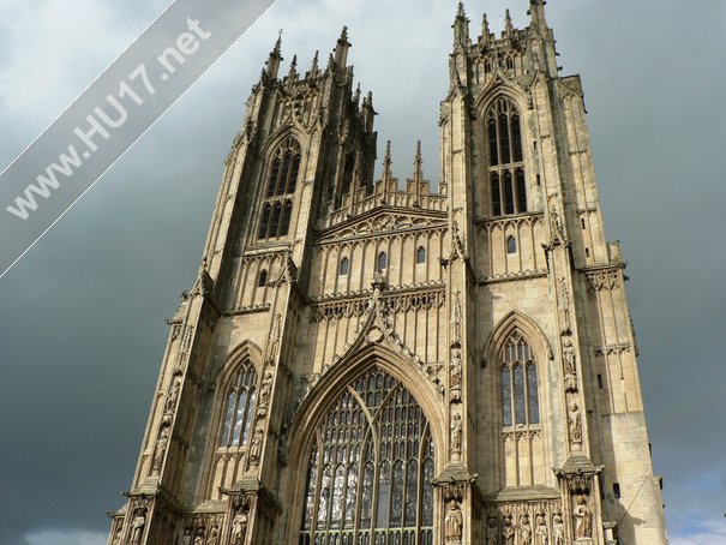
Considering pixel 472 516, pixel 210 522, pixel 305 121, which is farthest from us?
pixel 305 121

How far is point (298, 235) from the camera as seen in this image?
28172mm

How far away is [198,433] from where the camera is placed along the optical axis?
23875 mm

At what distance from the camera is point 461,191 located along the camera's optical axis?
26.5 m

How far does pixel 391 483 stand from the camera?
20859mm

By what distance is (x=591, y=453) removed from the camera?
18875mm

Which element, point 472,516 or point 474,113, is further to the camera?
point 474,113

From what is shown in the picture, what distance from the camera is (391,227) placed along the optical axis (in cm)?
2759

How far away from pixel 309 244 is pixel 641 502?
1580 cm

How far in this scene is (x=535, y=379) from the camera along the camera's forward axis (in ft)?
71.4

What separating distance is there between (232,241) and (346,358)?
879cm

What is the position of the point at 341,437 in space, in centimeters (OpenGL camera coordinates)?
(-73, -554, -2250)

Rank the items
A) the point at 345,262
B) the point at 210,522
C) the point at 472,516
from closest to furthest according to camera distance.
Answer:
the point at 472,516
the point at 210,522
the point at 345,262

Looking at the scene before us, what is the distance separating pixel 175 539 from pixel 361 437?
670cm

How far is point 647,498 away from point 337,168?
776 inches

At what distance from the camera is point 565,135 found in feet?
91.8

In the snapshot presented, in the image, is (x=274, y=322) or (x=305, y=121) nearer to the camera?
(x=274, y=322)

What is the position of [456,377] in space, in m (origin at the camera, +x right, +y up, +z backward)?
(2.85, -3.20, -20.41)

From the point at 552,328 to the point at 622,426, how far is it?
3934mm

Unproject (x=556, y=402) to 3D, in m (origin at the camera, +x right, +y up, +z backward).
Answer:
(5.95, -4.01, -20.62)

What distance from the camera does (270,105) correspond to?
115ft

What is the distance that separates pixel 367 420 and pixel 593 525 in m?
8.06
